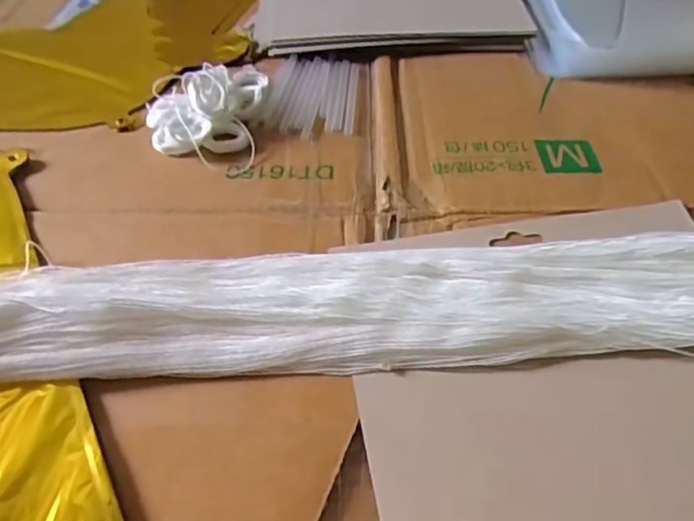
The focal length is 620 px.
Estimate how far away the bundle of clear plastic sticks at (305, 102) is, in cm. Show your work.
Edges: (268, 97), (357, 97)
True span ≈ 6.0 cm
Span in the image = 357 - 268 = 89 px
Depth = focal length · true span / span in the image = 620 · 6.0 / 89 = 41.8 cm
